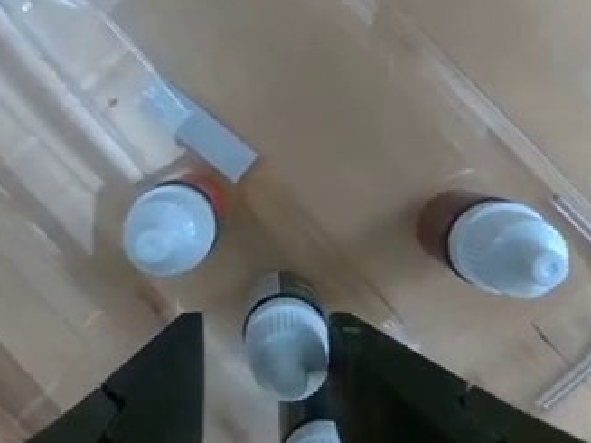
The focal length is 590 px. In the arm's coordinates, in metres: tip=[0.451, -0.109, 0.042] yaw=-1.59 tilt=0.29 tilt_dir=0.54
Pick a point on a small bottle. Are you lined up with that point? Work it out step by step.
Small bottle: pixel (288, 342)
Going straight down, the gripper lands at: (271, 334)
Offset right in the picture ~ 0.003 m
Offset up in the picture ~ -0.001 m
Picture right, in the arm's axes = (cos(yaw), sin(yaw)) = (cos(-1.59), sin(-1.59)) = (-0.019, -1.000)
Picture up, in the arm's axes = (-sin(yaw), cos(yaw)) = (1.000, -0.019)
Move = offset right * picture right + offset up * picture up = 0.003 * (-0.019, -1.000) + (-0.001) * (1.000, -0.019) = (-0.001, -0.003) m
Target = tip + move = (0.451, -0.109) + (-0.001, -0.003) = (0.450, -0.112) m
Length of the move = sqrt((-0.001)**2 + (-0.003)**2) = 0.003 m
Lined up (within 0.02 m)? 0.003 < 0.02, so yes
